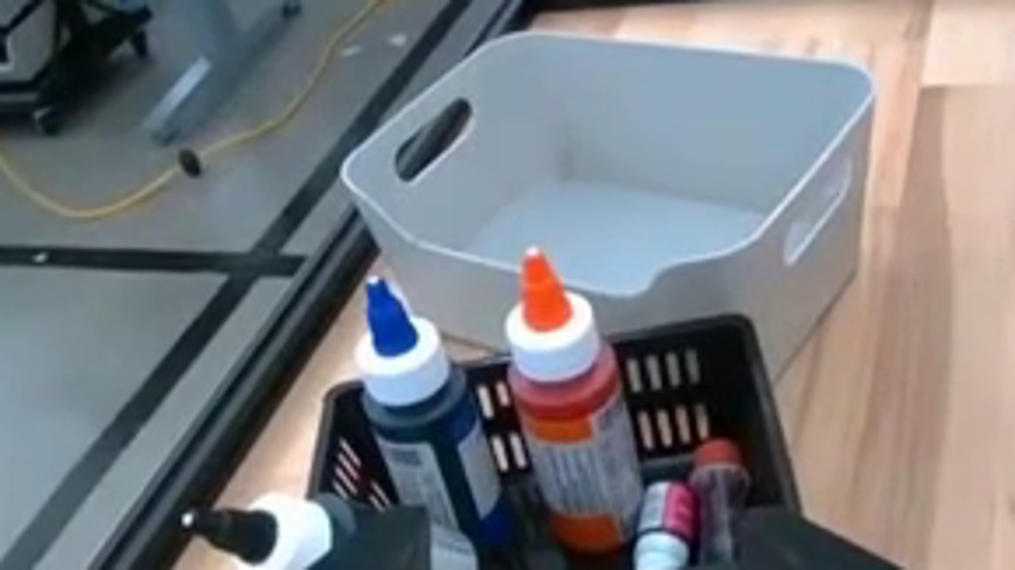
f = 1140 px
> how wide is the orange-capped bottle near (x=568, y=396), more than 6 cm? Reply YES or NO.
NO
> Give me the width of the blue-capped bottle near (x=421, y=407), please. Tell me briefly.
About 3.3 cm across.
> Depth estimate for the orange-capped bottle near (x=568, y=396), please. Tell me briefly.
That's 34.9 cm.
